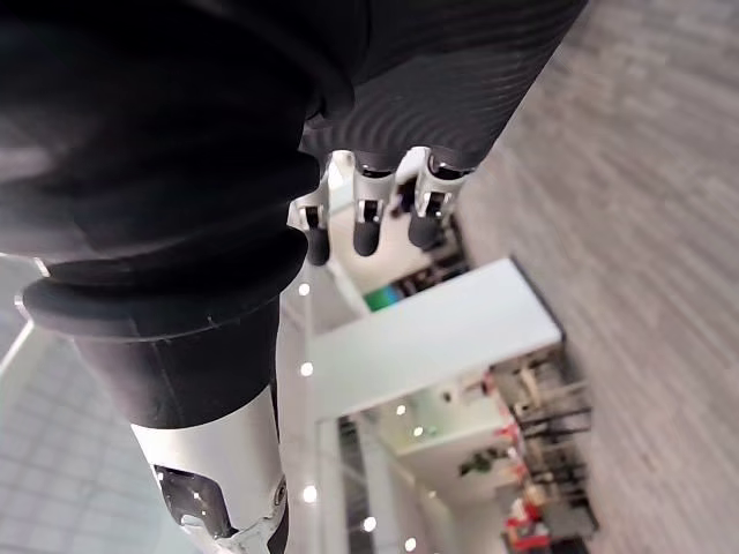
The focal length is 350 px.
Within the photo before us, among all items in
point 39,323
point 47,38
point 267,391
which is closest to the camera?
point 47,38

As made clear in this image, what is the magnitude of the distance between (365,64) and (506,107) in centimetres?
3.8

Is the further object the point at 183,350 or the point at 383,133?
the point at 383,133

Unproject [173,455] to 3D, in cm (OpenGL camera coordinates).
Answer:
(-4.1, -3.6, -7.7)

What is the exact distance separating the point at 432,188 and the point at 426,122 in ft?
0.168

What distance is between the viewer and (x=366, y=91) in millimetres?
68

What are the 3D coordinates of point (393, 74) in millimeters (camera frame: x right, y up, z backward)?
(6, 40, -65)

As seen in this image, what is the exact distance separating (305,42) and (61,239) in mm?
40

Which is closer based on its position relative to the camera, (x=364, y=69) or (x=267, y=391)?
(x=364, y=69)

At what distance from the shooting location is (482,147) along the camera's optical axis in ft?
0.311

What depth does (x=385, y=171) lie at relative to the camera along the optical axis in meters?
0.131

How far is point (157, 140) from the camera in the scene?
0.043 meters

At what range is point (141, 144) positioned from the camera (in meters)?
0.042

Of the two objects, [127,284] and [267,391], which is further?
[267,391]

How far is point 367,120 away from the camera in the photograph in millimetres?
79

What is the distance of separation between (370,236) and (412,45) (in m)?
0.156

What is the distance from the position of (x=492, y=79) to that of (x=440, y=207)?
0.288 ft

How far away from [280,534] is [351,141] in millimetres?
149

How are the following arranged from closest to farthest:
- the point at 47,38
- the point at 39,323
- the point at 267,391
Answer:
the point at 47,38, the point at 39,323, the point at 267,391

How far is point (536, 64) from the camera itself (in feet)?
0.223

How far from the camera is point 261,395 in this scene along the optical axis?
0.264 feet

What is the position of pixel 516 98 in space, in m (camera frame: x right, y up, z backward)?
(0.035, 0.043, -0.078)

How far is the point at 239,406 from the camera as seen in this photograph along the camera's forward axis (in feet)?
0.254
